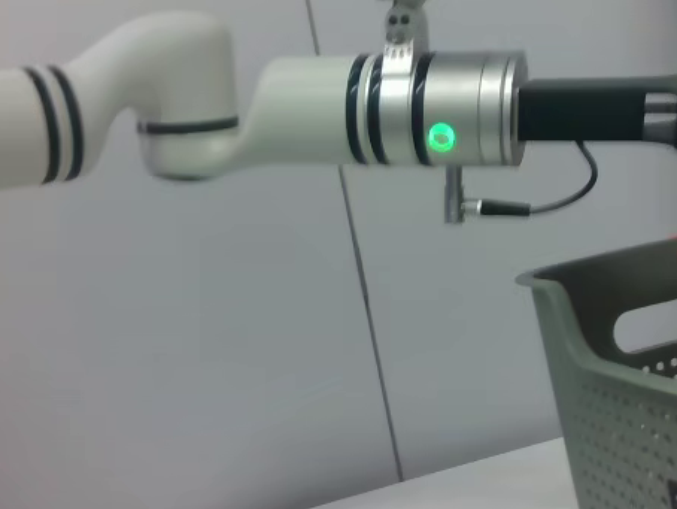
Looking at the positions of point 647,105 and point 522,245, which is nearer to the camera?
point 647,105

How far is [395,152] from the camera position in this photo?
1.760 feet

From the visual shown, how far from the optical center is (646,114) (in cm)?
48.8

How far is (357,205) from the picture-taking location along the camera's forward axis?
0.82 metres

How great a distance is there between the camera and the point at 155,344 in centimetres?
79.4

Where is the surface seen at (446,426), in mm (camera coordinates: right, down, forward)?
(102, 162, 855)

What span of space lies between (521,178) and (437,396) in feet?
0.73

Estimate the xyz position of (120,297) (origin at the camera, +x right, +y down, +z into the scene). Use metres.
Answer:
(-0.189, 0.037, 0.786)

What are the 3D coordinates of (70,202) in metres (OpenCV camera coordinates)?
(-0.227, -0.044, 0.773)

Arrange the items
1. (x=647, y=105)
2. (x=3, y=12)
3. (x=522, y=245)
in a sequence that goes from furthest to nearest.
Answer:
(x=522, y=245) > (x=3, y=12) > (x=647, y=105)

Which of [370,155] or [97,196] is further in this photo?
[97,196]

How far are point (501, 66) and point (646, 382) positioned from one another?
20.8 cm

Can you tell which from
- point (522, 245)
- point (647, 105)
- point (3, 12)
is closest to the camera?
point (647, 105)

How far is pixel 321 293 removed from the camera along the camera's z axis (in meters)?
0.82

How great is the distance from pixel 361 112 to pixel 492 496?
1.189ft

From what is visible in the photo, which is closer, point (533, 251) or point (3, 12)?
point (3, 12)

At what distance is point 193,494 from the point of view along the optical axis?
31.74 inches

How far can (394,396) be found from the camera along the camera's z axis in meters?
0.84

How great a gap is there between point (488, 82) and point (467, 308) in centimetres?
37.7

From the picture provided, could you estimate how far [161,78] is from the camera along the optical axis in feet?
1.80

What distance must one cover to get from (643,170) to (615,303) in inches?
14.52

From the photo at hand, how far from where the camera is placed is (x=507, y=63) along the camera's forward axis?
51.0cm

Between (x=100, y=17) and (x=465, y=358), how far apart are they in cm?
44.7
